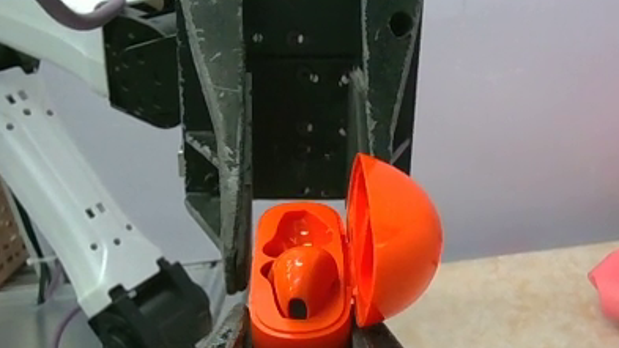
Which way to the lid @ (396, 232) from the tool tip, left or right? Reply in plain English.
The lid @ (396, 232) is positioned to the gripper's right.
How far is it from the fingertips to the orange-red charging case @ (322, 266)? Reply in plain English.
The orange-red charging case @ (322, 266) sits 0.033 metres from the gripper's fingertips.
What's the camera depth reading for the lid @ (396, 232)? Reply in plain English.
The camera depth at the lid @ (396, 232) is 0.117 metres.
